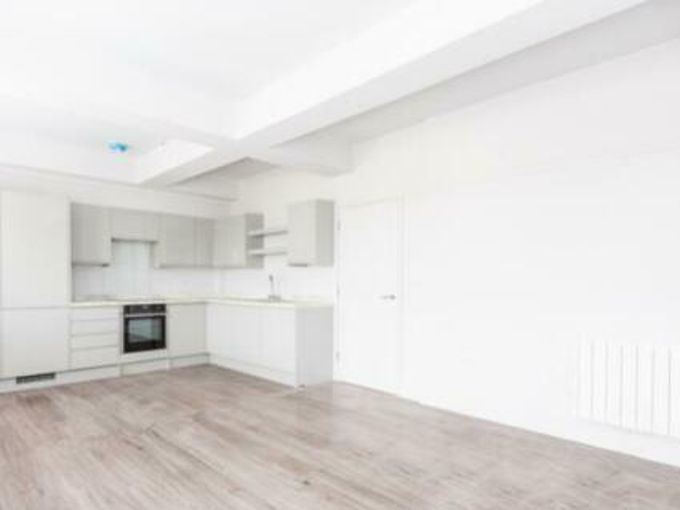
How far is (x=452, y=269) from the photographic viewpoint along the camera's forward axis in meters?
4.34

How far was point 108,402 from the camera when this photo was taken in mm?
4208

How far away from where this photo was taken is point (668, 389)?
3.08m

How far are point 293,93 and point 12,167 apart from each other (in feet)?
11.8

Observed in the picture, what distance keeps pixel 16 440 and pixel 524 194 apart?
4351 millimetres

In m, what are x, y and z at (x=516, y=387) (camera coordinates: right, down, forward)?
(1.44, 1.11, 3.84)

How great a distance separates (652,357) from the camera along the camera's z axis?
124 inches

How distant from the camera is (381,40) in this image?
116 inches

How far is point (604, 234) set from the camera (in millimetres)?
3464

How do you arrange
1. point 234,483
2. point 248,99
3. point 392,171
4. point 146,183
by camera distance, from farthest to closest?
point 146,183, point 392,171, point 248,99, point 234,483

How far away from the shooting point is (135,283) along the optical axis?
6.15 metres

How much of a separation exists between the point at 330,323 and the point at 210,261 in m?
2.34

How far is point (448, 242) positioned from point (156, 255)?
4028 millimetres

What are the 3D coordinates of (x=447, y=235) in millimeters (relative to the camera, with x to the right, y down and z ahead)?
(982, -163, 4387)

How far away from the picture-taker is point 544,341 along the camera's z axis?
371cm

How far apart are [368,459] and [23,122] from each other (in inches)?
177

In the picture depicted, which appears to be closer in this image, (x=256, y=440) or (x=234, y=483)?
(x=234, y=483)

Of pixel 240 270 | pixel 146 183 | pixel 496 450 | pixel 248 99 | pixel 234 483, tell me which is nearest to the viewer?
pixel 234 483

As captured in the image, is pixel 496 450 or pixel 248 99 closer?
pixel 496 450

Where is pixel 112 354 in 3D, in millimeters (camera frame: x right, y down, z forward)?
(-2719, 1190, 5207)

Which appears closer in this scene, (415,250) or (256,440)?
(256,440)

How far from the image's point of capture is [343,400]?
449 cm

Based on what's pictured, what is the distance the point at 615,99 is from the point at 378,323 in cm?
280
